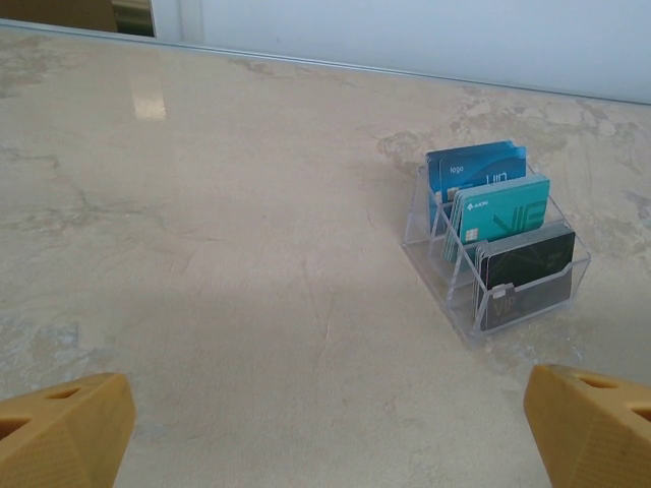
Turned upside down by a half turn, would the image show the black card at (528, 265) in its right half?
no
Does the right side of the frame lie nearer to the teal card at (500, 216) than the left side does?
yes
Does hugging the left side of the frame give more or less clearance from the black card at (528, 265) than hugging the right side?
more
